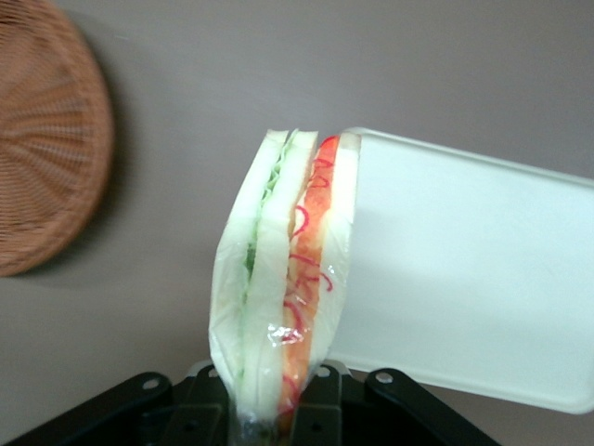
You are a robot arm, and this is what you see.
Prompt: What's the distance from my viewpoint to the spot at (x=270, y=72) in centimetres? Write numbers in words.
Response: Thirty-eight centimetres

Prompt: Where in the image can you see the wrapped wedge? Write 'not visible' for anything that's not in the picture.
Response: (x=283, y=279)

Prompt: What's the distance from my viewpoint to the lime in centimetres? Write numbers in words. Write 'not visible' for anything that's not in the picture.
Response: not visible

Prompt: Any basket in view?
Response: Yes

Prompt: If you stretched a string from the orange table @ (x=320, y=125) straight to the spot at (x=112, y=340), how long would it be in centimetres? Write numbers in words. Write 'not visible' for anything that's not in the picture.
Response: not visible

